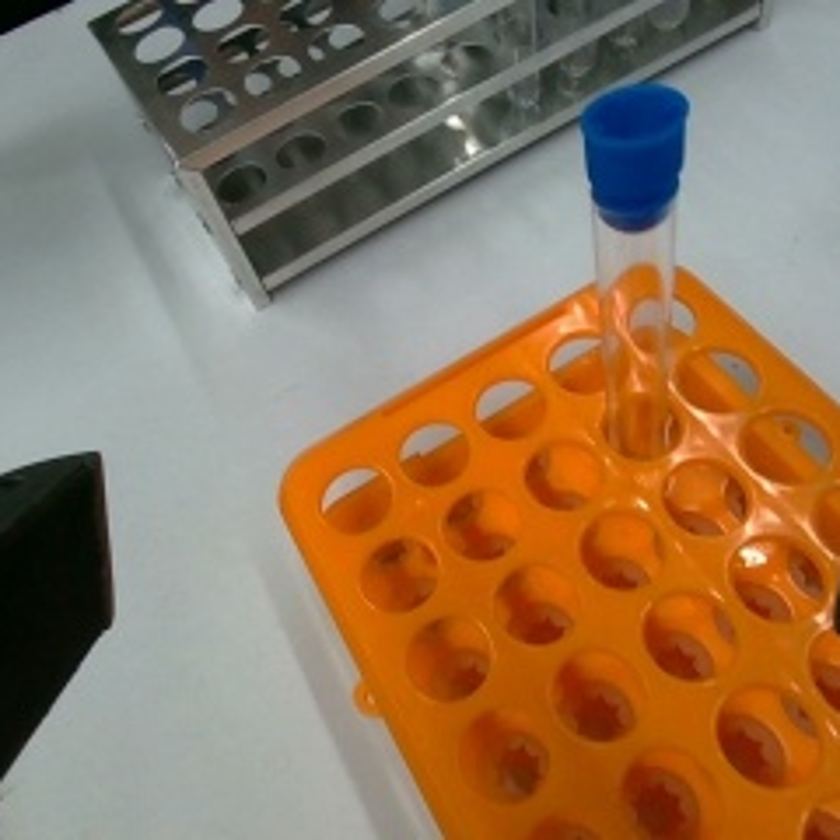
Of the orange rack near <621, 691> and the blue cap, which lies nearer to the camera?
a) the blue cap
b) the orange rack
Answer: a) the blue cap
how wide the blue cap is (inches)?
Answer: 0.6 inches.
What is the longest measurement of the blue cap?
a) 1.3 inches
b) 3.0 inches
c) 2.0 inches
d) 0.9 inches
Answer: d) 0.9 inches
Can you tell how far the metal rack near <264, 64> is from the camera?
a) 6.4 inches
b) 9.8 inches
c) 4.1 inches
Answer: b) 9.8 inches
